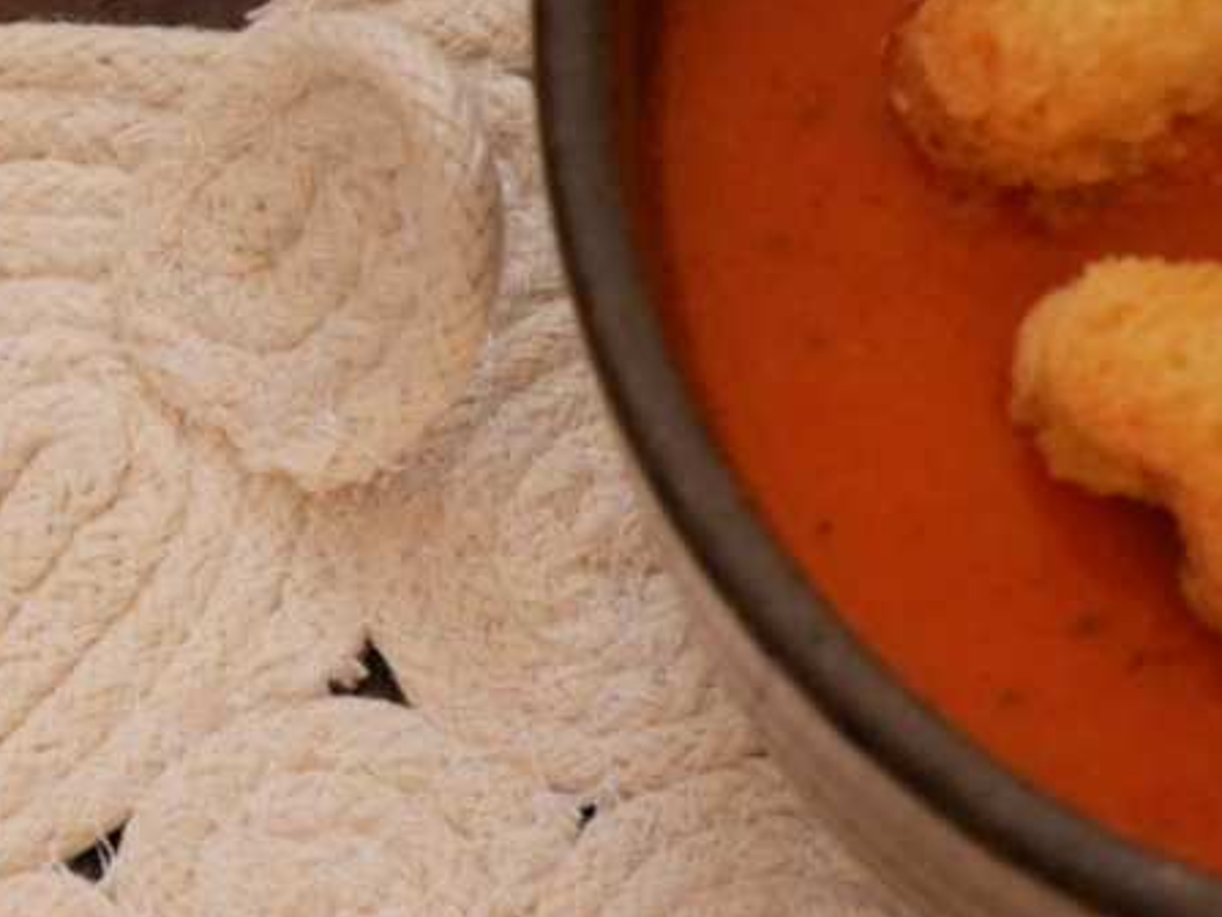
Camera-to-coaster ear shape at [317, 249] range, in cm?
38 centimetres

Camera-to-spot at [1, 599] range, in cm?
38 centimetres

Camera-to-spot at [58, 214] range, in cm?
39 centimetres

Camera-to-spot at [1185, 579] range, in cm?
33 centimetres

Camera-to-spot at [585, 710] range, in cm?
38 centimetres

